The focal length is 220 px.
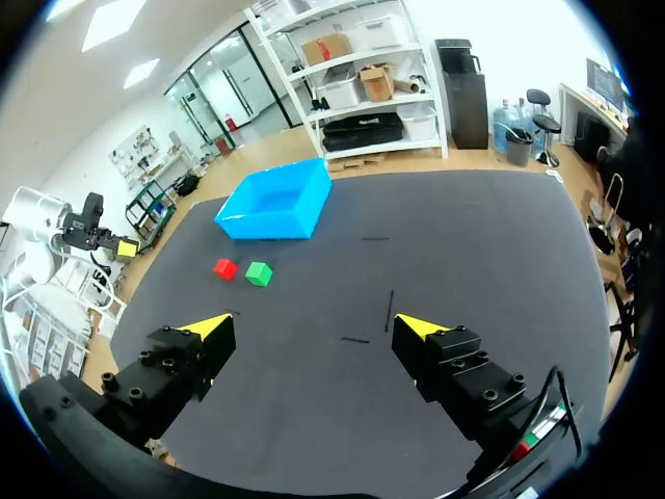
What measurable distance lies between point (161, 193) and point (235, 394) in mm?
3970

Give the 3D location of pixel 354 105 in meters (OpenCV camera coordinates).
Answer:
(0.254, -1.029, 1.412)

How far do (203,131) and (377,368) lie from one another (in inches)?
196.62

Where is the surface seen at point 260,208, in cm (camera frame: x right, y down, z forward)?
(-15.4, -8.6, 54.2)

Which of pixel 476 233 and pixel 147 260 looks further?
pixel 147 260

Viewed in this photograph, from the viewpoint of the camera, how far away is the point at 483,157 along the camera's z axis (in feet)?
4.443

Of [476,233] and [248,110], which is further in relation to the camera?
[248,110]

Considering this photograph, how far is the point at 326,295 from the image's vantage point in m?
0.312

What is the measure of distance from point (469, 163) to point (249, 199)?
166.9cm

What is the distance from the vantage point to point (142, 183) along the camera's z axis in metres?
2.986

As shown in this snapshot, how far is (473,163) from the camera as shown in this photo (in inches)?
53.32

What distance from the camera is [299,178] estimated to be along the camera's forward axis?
19.33 inches

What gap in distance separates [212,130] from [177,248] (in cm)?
437.2

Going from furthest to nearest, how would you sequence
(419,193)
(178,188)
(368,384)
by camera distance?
(178,188) > (419,193) > (368,384)

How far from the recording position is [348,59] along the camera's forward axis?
117.9cm

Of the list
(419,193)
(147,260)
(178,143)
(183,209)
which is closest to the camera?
(419,193)

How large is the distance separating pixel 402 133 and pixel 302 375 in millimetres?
1928

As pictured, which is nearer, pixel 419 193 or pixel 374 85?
pixel 419 193

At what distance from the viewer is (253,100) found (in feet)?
10.718

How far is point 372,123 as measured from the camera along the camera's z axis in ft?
5.503

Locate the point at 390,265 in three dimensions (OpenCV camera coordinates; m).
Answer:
(0.099, 0.033, 0.305)

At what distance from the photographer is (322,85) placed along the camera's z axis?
1375 mm

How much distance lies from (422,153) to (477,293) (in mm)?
1795
